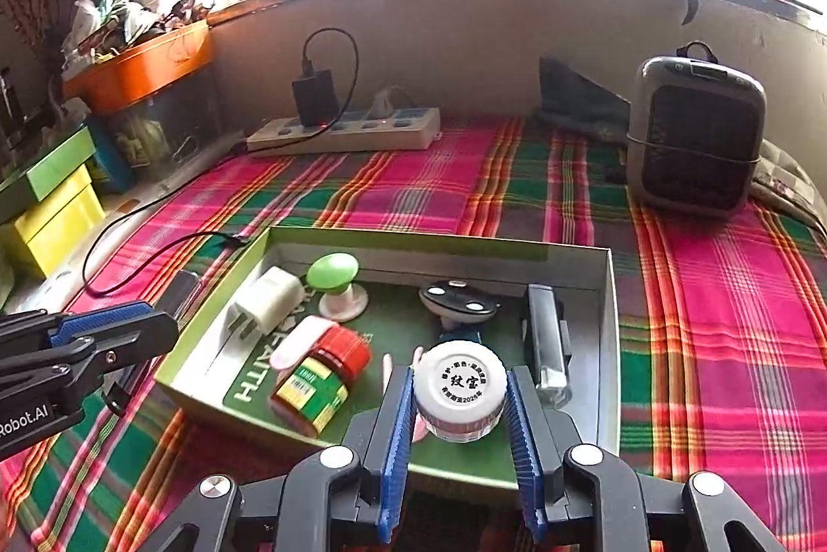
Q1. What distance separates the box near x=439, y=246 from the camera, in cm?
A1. That's 25.8 centimetres.

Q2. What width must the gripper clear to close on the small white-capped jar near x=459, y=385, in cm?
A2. 2.5 centimetres wide.

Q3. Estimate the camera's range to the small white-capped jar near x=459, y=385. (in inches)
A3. About 4.3 inches.

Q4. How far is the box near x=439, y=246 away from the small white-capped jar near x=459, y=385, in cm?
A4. Best guess: 15.7 centimetres.

